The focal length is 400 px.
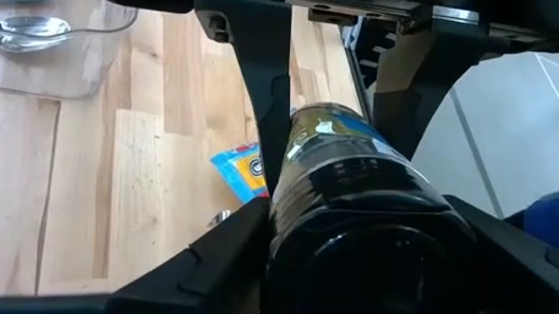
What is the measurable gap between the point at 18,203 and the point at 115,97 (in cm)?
12.5

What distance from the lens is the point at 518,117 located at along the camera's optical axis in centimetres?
275.2

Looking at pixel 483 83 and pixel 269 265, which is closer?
pixel 269 265

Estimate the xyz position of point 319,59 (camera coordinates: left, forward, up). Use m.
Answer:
(-0.060, 0.568, 0.142)

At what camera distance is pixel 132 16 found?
442 mm

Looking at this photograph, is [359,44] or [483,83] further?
[483,83]

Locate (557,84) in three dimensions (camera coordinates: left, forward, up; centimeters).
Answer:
(-260.2, 341.9, 67.5)

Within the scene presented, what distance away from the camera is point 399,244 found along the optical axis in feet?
0.237

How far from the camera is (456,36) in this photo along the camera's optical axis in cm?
12.7

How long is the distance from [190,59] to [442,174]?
72.68 inches

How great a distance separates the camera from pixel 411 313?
2.95 inches

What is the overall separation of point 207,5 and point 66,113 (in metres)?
0.291

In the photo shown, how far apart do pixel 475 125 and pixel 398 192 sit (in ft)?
8.678

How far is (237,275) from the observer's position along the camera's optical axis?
0.075 m

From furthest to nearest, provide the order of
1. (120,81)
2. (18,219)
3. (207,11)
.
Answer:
1. (120,81)
2. (18,219)
3. (207,11)

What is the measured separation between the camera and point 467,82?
2615mm

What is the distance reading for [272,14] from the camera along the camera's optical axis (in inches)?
4.81

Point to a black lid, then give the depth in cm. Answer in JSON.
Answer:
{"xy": [356, 249], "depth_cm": 7.2}
